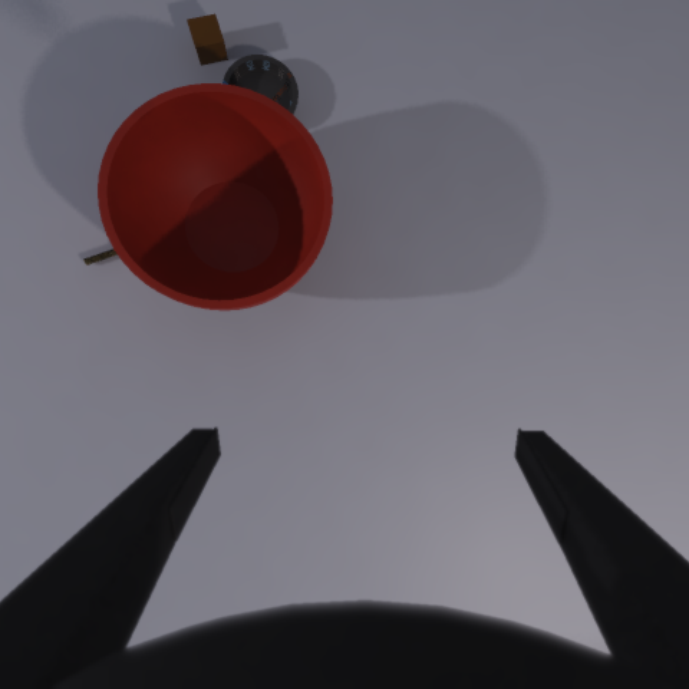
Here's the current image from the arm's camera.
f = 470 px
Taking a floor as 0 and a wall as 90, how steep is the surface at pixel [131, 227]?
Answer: approximately 76°
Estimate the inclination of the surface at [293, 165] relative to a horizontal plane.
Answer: approximately 68°
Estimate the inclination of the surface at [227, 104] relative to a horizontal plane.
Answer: approximately 87°
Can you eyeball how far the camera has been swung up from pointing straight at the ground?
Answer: approximately 7°
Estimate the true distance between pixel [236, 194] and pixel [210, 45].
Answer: approximately 9.9 cm
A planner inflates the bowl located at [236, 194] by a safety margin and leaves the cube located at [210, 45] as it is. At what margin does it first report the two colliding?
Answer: approximately 6.1 cm
